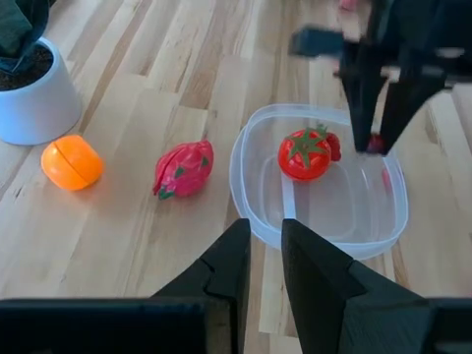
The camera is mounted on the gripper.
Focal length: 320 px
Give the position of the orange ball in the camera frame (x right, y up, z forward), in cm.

(-15.5, 1.6, 29.0)

